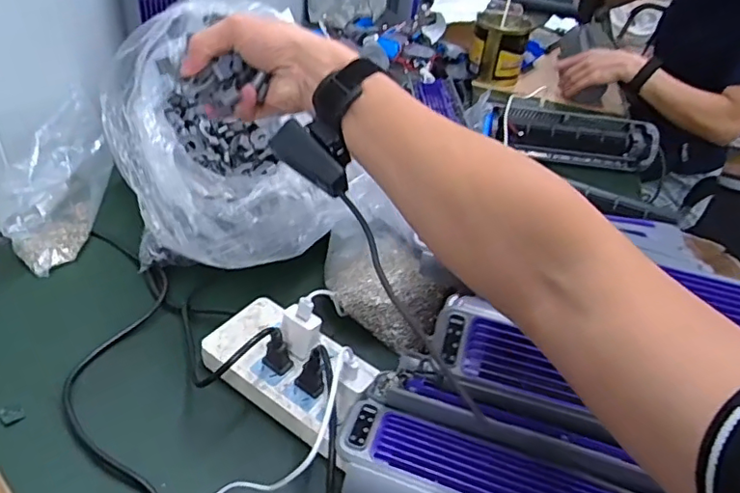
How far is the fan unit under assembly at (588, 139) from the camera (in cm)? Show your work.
Edges: (500, 122), (659, 155)
Actual size ≈ 29.2 cm
Apparent size = √((659 − 500)² + (155 − 122)²) = 162 px
Focal length ≈ 570 px
Depth = focal length × actual size ÷ apparent size = 570 × 29.2 ÷ 162 = 102.7 cm
